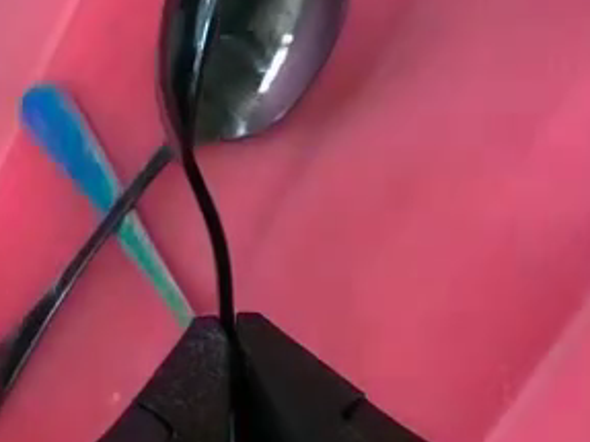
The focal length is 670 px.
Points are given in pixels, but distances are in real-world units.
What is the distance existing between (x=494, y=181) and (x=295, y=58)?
58mm

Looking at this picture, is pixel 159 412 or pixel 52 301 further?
pixel 52 301

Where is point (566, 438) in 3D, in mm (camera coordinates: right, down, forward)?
(65, 54, 180)

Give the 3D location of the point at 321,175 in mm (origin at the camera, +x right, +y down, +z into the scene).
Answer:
(6, -12, 184)

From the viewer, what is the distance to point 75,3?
0.644 feet

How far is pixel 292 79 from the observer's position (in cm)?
17.0

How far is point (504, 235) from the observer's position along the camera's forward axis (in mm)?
179

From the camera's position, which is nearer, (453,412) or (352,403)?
(352,403)

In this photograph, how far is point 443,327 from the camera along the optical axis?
0.598ft

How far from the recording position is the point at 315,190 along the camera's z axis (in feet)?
0.604

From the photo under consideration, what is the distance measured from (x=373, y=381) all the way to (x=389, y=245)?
3.7cm

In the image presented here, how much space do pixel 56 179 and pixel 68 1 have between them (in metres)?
0.055

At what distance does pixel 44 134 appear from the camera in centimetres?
18.5

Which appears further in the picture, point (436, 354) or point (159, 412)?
point (436, 354)

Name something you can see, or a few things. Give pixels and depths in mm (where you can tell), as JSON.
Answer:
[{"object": "metal spoon", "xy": [192, 46]}, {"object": "blue handle", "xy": [93, 177], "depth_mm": 185}]

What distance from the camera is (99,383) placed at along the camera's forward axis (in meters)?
0.196

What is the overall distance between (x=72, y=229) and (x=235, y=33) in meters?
0.077

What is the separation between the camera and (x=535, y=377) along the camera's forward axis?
180 millimetres
